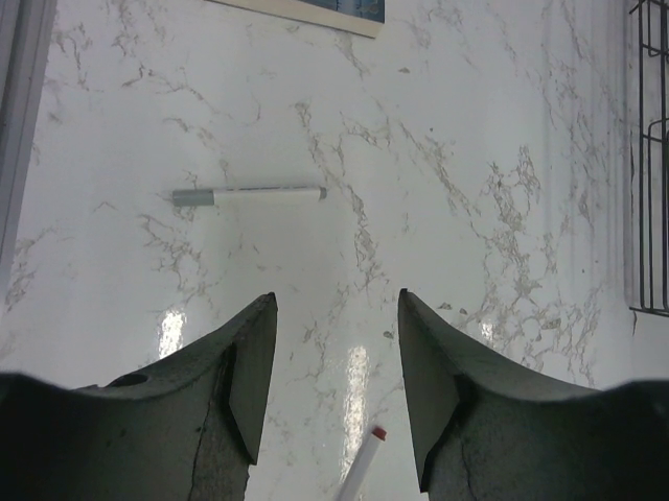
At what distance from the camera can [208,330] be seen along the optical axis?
1.032 feet

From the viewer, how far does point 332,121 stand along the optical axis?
365mm

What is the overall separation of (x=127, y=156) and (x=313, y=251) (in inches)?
6.40

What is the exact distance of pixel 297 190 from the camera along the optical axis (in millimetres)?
342

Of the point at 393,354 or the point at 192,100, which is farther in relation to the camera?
the point at 393,354

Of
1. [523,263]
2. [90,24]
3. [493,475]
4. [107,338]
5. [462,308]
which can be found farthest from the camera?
[523,263]

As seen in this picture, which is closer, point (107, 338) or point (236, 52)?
point (107, 338)

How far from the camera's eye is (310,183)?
0.355 meters

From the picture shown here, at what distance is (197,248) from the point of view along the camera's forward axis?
321 millimetres

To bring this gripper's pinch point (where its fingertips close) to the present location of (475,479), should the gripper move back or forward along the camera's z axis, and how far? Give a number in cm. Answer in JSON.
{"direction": "back", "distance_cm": 7.9}

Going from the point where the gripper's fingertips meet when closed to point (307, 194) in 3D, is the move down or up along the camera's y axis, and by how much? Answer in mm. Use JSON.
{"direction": "up", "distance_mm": 67}

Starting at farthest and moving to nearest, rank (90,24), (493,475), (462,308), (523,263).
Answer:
(523,263) > (462,308) > (90,24) > (493,475)

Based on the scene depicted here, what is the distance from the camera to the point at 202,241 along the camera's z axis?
1.059ft

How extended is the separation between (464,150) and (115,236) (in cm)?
32.0

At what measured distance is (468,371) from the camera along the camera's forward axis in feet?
0.260

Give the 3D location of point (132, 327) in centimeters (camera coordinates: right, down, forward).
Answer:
(-15.2, 5.5, 29.7)

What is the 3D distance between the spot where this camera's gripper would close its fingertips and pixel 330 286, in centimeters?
20.3

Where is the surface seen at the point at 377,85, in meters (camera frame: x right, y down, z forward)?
(0.035, -0.156, 0.382)

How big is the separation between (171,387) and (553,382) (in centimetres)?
6.7

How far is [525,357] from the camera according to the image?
40.4cm

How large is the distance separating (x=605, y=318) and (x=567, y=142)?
0.197 meters

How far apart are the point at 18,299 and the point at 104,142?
0.127m

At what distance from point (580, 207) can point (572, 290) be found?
93mm

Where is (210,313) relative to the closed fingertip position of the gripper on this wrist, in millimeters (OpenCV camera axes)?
(-99, 29, 168)

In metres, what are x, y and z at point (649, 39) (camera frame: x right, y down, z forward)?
(0.378, -0.261, 0.497)

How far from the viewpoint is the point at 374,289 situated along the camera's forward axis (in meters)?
0.363

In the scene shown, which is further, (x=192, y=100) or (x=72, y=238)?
(x=192, y=100)
